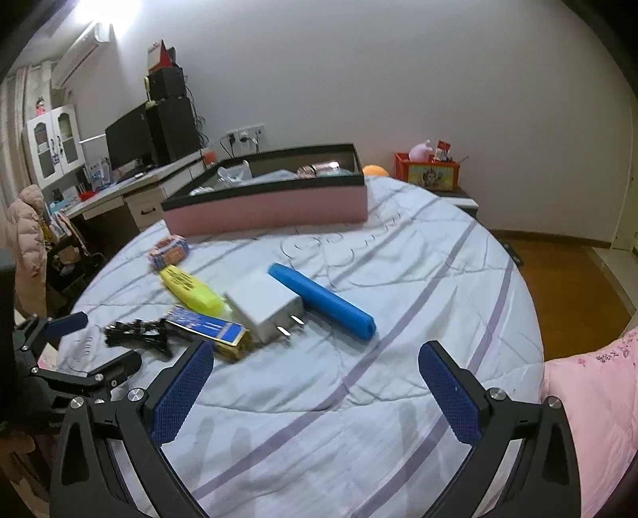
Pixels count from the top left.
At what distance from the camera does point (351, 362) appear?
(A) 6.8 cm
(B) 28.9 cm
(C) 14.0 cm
C

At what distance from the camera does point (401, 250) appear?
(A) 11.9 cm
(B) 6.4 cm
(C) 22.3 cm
C

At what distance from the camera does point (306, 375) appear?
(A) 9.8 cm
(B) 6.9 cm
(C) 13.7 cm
C

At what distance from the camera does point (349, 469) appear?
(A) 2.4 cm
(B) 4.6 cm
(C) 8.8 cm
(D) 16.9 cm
C

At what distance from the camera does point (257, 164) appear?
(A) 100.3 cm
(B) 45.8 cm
B

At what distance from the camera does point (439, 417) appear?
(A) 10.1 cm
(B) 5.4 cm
A

